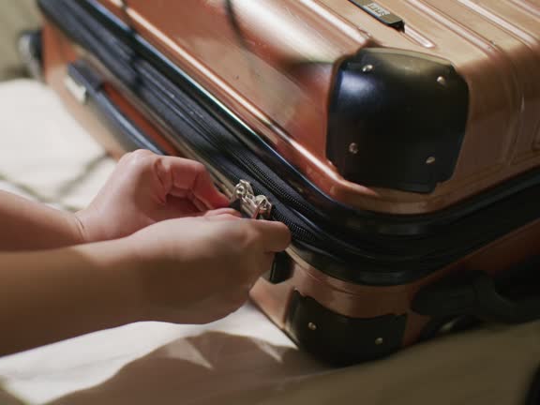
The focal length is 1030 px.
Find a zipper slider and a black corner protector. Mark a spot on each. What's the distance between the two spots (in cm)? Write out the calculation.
Zipper slider: at (250, 202), depth ≈ 66.6 cm
Black corner protector: at (396, 119), depth ≈ 57.2 cm
Offset in the image plane ≈ 8.7 cm
Depth offset = 66.6 - 57.2 = 9.4 cm
Total distance = √(offset in the image plane² + depth offset²) = √(8.7² + 9.4²) = 12.8 cm
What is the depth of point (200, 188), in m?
0.689
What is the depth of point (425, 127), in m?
0.573
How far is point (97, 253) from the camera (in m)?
0.576
